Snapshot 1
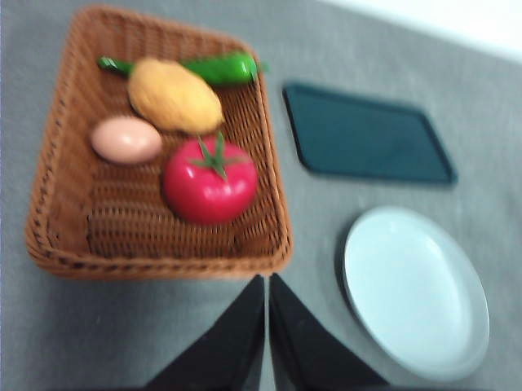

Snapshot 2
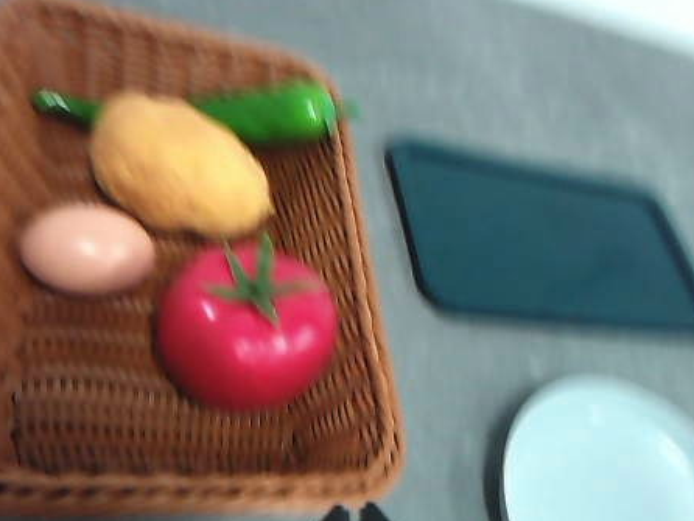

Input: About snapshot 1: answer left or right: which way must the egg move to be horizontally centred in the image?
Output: right
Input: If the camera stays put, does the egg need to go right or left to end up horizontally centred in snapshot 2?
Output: right
